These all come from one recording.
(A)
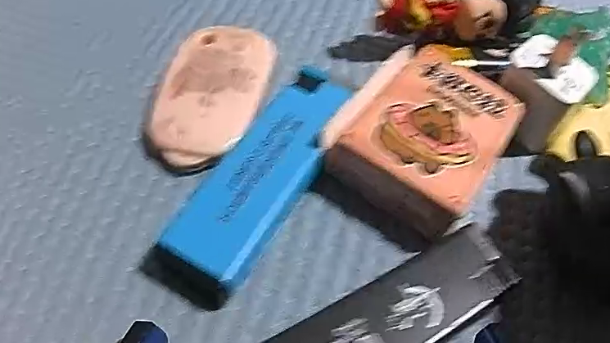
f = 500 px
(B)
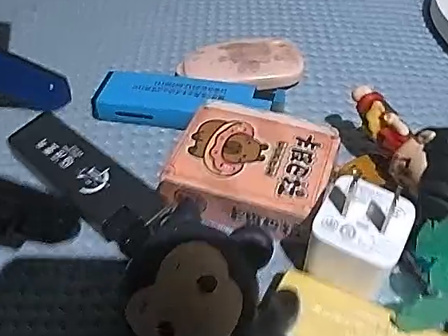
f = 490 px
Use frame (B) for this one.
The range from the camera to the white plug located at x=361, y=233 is 13.8 centimetres.
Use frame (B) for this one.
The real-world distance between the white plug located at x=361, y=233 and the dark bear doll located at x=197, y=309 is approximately 5.2 centimetres.
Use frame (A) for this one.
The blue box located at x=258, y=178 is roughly 2.4 centimetres across.
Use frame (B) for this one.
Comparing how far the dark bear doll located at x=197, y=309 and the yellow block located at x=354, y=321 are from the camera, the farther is the yellow block.
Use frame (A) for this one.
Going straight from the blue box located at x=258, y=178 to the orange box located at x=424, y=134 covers 4.8 centimetres.
